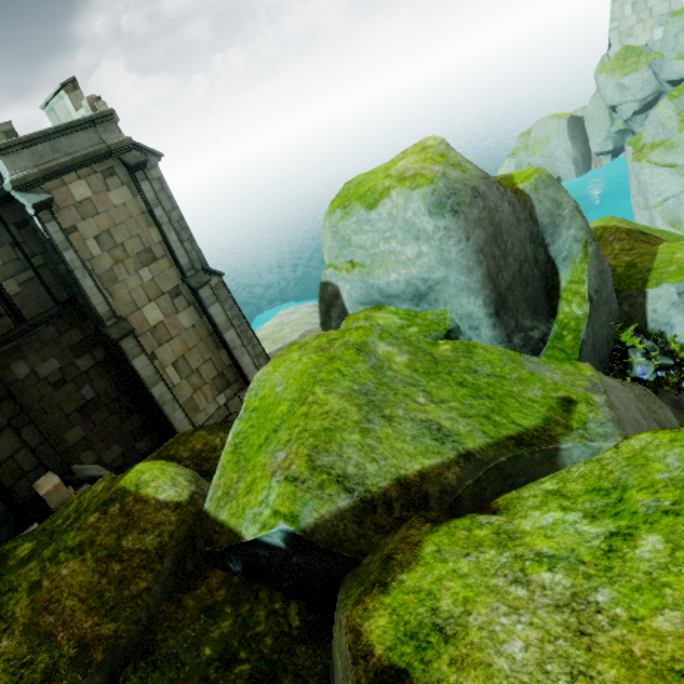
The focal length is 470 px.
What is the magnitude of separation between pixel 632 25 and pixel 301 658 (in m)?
54.8

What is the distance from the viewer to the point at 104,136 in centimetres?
1543

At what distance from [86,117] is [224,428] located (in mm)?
14611

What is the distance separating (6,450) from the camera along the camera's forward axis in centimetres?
607

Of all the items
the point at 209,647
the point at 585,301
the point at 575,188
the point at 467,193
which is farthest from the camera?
the point at 575,188

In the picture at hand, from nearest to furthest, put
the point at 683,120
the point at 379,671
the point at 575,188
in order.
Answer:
the point at 379,671 → the point at 683,120 → the point at 575,188

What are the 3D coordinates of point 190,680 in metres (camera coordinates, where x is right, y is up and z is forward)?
(-0.87, -1.93, 2.58)

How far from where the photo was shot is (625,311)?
8.20 meters

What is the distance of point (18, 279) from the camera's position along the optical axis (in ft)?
47.1

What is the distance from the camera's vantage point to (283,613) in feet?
9.51

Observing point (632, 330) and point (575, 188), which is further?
point (575, 188)

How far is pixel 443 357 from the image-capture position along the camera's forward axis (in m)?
4.14

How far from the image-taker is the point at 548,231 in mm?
7025

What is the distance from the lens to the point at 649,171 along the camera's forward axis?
2953 centimetres

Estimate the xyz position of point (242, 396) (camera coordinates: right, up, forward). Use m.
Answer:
(-4.17, -2.23, 19.04)

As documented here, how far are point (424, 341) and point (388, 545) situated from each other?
6.92ft

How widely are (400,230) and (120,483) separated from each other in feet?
14.1

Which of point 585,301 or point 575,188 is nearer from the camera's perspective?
point 585,301

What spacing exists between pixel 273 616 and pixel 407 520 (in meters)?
1.06

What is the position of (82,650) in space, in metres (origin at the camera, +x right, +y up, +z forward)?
(-1.60, -1.90, 2.71)

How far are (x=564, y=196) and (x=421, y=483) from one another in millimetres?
5699

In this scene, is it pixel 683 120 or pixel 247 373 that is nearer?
pixel 247 373

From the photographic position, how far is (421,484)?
9.95 ft
